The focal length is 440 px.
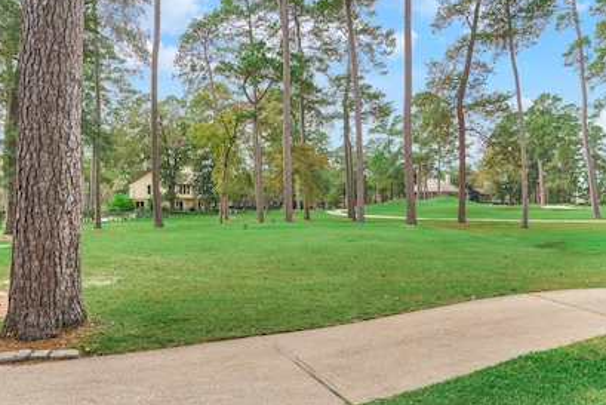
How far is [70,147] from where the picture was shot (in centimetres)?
483

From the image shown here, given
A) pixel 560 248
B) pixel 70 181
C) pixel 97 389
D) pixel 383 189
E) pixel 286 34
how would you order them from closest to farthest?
pixel 97 389 → pixel 70 181 → pixel 560 248 → pixel 286 34 → pixel 383 189

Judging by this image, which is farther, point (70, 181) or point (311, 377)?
point (70, 181)

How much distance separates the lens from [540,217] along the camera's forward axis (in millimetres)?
31069

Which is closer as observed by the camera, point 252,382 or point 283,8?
point 252,382

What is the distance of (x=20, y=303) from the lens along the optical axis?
15.3 ft

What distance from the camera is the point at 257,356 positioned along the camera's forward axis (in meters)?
4.00

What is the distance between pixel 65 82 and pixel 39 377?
9.59 feet

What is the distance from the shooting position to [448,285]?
22.7 ft

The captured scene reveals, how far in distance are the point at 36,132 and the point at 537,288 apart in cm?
701

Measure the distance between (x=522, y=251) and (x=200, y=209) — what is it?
51.8m

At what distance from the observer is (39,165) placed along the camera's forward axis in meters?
4.68

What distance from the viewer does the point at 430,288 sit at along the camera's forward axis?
22.0 ft

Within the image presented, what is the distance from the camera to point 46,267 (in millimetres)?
4701

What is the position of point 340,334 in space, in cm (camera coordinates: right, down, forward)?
(41, 140, 464)

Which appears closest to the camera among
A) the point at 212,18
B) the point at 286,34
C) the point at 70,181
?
the point at 70,181

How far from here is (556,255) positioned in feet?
35.0

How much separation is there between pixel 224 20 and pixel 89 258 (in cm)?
1936

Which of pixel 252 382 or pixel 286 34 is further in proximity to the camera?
pixel 286 34

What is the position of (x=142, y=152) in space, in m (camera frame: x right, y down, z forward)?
(-16.63, -5.30, 47.15)

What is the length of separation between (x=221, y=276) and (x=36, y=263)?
3531 mm

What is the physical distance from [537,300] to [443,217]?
2972 cm

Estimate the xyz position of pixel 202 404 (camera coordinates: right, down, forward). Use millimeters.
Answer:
(-678, 1374, 3043)
